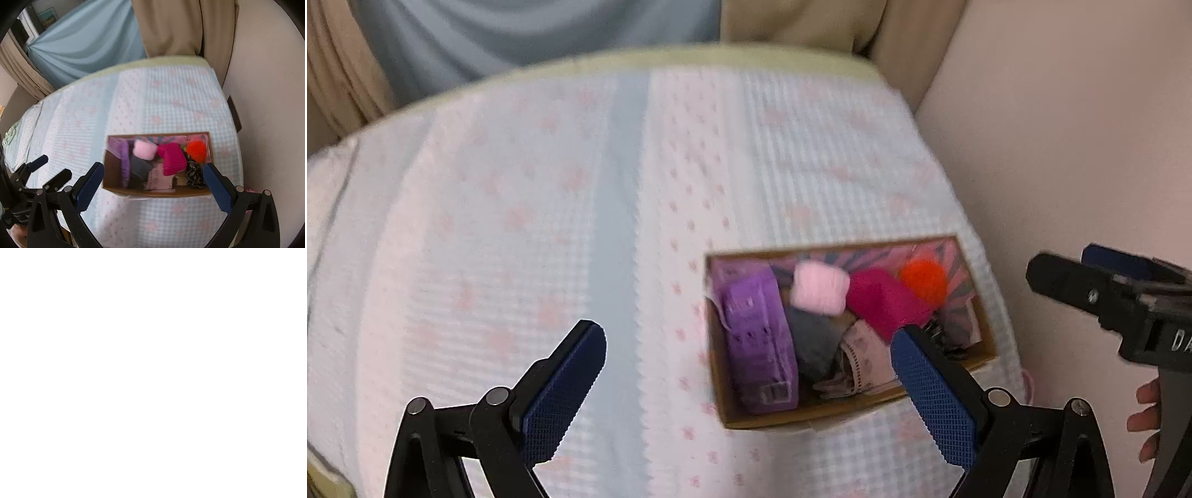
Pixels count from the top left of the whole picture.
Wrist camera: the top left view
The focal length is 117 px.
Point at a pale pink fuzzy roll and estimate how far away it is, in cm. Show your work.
Location: (145, 149)
Edge pixels: (133, 147), (156, 152)
Size in pixels = sqrt((156 - 133)^2 + (152 - 147)^2) = 24 px
True size: about 6.8 cm
Depth = focal length * true size / size in pixels = 117 * 6.8 / 24 = 33.1 cm
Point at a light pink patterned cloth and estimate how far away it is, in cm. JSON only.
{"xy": [158, 180], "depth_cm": 29.8}
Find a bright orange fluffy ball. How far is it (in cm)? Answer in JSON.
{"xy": [196, 149], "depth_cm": 31.6}
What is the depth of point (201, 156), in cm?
31.0
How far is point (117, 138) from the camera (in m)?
0.36
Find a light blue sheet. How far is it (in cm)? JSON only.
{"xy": [85, 47], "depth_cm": 69.6}
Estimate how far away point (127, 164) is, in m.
0.33
